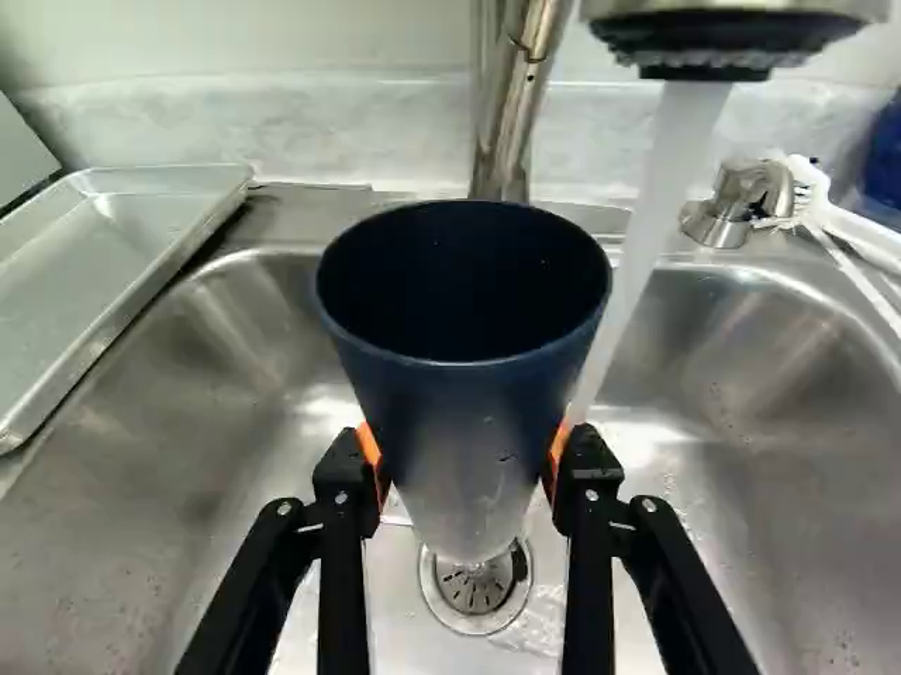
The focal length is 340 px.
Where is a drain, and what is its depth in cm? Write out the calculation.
Location: (473, 598)
Endpoints: (423, 592), (530, 586)
Span in pixels = √((530 − 423)² + (592 − 586)²) = 107 px
True span ≈ 10.3 cm
Depth = focal length × true span / span in pixels = 340 × 10.3 / 107 = 32.7 cm
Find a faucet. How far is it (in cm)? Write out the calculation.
Location: (721, 221)
Endpoints: (737, 161), (737, 246)
Span in pixels = 246 − 161 = 85 px
True span ≈ 6.9 cm
Depth = focal length × true span / span in pixels = 340 × 6.9 / 85 = 27.6 cm
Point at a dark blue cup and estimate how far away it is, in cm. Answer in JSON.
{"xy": [461, 308], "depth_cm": 14.8}
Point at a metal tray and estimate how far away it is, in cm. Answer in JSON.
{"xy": [92, 246], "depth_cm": 30.6}
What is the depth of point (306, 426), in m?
0.398
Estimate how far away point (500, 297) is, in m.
0.141
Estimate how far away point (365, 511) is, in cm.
12.8
